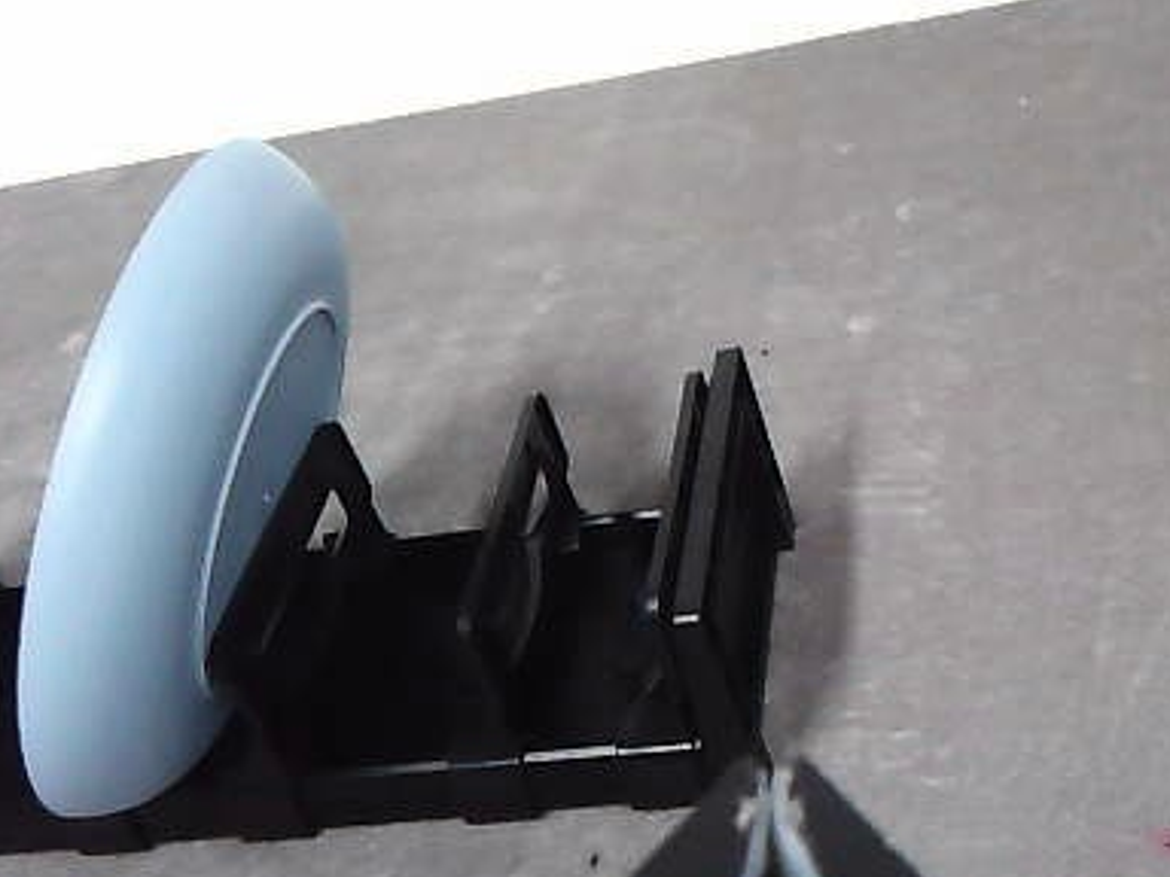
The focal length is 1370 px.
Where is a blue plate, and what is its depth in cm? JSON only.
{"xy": [175, 513], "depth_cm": 32.9}
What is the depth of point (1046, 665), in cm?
40.8
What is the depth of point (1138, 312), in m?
0.52
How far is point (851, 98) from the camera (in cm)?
70.3
